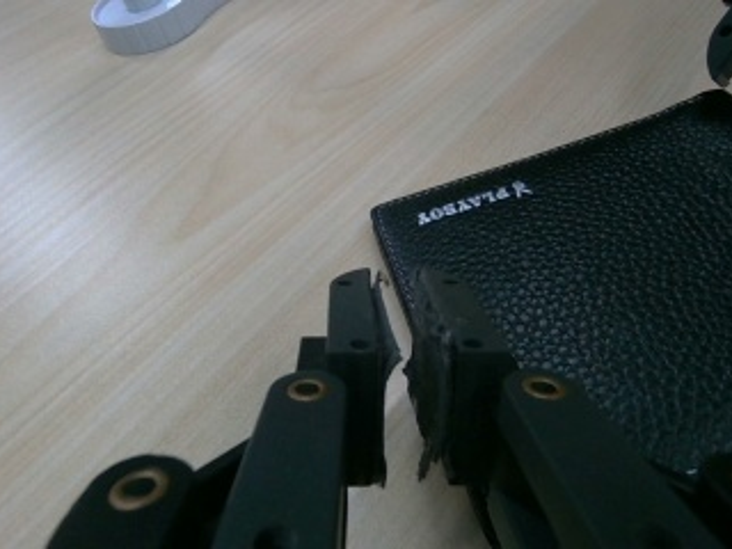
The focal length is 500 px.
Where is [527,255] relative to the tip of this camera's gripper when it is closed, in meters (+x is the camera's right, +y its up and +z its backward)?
(0.036, 0.013, -0.020)

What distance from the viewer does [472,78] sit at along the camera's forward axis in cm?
19.5

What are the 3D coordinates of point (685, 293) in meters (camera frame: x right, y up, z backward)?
(0.076, -0.005, -0.120)

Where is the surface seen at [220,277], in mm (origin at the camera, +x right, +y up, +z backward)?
(-46, -1, -157)

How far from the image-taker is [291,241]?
0.529 feet

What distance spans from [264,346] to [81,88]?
190mm

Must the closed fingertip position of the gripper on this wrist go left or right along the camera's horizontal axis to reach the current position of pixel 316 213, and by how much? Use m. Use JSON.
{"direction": "left", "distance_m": 0.023}

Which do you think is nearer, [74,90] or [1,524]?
[1,524]

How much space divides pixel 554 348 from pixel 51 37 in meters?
0.321

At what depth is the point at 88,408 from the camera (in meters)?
0.137

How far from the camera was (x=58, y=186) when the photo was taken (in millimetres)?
199

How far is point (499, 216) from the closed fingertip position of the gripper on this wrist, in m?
0.050

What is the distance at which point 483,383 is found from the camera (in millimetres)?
75

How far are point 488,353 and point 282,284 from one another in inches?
3.52

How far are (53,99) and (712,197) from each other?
27.7 cm

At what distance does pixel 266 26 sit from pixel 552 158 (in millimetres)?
168

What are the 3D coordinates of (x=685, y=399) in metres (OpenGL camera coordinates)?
(0.064, -0.025, -0.100)

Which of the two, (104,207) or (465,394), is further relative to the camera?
(104,207)

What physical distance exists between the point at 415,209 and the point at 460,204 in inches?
0.54

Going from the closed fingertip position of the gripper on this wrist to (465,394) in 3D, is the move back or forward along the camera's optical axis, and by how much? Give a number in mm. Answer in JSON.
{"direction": "back", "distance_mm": 38}

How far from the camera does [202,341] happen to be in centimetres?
14.4

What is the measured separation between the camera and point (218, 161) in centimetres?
19.1

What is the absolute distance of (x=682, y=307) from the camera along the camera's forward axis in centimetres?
11.8

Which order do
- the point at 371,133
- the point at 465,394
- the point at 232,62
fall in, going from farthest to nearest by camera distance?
the point at 232,62 > the point at 371,133 > the point at 465,394

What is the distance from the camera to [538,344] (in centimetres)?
10.7

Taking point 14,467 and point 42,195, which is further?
point 42,195

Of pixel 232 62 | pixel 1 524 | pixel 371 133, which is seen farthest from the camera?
pixel 232 62
